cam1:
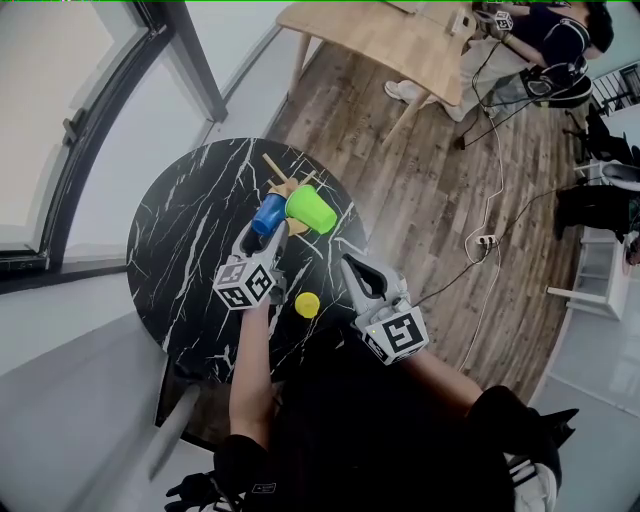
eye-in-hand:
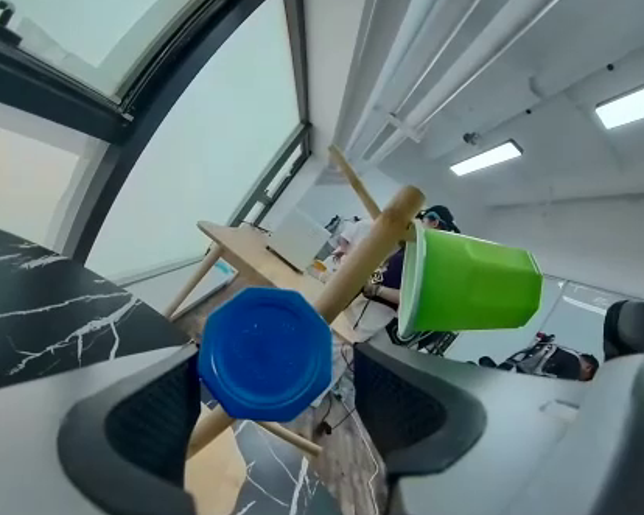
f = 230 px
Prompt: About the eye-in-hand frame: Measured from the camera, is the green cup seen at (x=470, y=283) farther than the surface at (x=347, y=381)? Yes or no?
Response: no

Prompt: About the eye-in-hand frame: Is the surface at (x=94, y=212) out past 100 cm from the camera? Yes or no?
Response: no

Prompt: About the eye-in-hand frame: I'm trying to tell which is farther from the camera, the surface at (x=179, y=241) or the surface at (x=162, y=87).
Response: the surface at (x=179, y=241)

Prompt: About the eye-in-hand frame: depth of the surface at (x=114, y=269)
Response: 95.0 cm

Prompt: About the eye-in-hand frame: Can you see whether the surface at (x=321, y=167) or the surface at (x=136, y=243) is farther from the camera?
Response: the surface at (x=321, y=167)

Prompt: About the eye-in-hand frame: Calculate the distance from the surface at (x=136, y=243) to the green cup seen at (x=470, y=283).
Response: 137.3 cm

